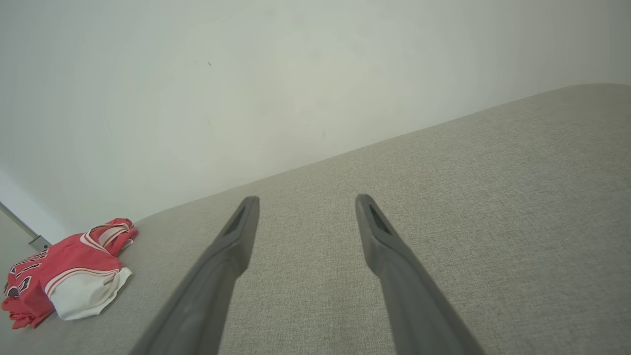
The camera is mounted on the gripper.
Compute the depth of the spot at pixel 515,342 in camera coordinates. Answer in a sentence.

I'd estimate 13.6 cm.

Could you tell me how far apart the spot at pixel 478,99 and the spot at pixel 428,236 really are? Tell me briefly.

46.7 cm

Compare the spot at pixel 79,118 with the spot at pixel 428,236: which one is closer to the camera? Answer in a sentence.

The spot at pixel 428,236 is closer.

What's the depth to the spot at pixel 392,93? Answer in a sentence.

It's roughly 53.6 cm from the lens.

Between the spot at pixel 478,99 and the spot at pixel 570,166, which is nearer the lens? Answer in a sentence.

The spot at pixel 570,166 is closer.

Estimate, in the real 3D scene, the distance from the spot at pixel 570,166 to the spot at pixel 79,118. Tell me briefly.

roughly 104.0 cm

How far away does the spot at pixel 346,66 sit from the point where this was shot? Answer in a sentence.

The camera is 51.9 cm from the spot at pixel 346,66.

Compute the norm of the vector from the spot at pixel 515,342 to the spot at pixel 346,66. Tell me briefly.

About 53.3 cm apart.

